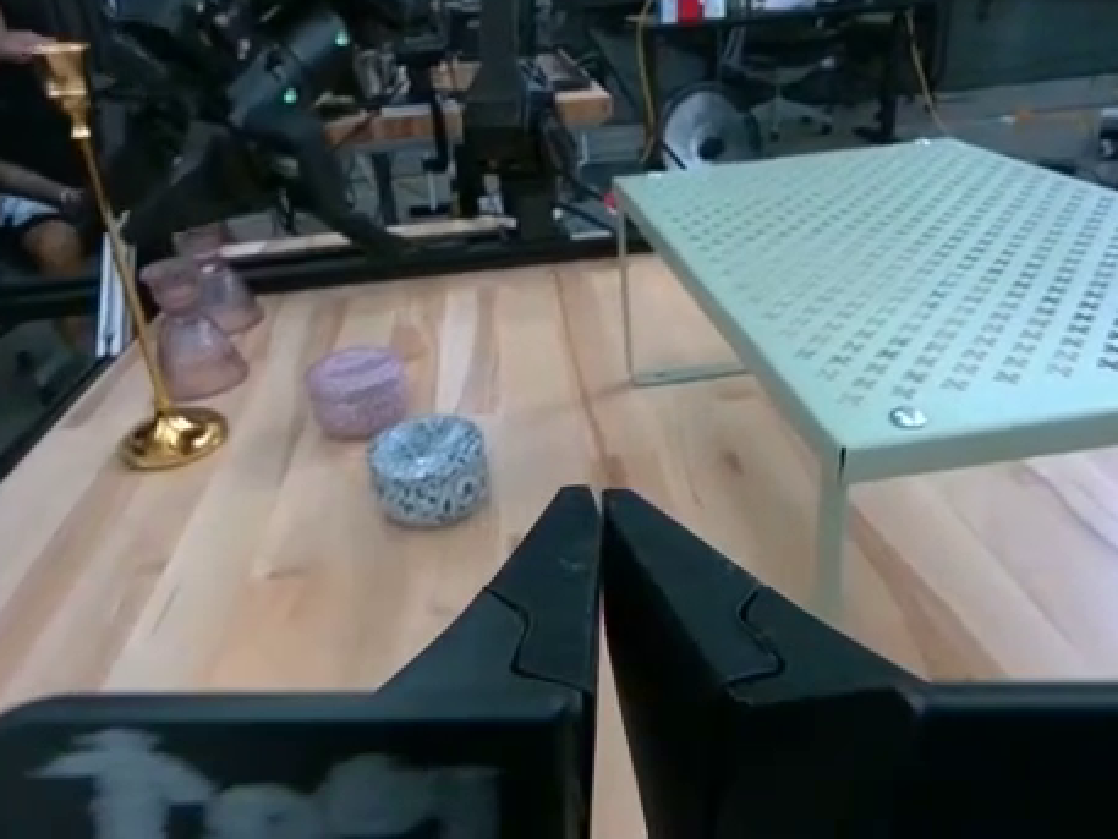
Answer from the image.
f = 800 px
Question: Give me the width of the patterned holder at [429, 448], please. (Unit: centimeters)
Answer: 5.6 centimeters

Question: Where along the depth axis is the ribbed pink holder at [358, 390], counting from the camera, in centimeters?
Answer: 47.9 centimeters

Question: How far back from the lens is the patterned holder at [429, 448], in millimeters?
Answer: 403 millimeters

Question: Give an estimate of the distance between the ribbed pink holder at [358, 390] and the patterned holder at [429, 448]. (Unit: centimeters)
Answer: 9.8 centimeters

